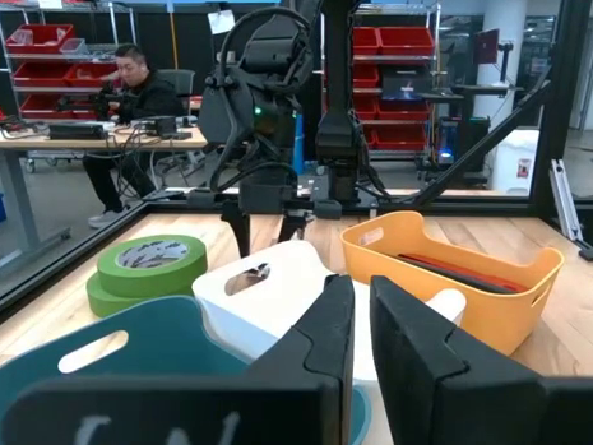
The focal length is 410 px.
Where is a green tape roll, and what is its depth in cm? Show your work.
Pixel: (151, 267)
Edges: (99, 271), (206, 261)
Size in pixels = sqrt((206 - 99)^2 + (271 - 261)^2) = 107 px
Physical size: about 11.2 cm
Distance = focal length * physical size / size in pixels = 410 * 11.2 / 107 = 42.9 cm
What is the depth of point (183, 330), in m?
0.323
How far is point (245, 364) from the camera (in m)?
0.294
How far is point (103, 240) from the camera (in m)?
0.641
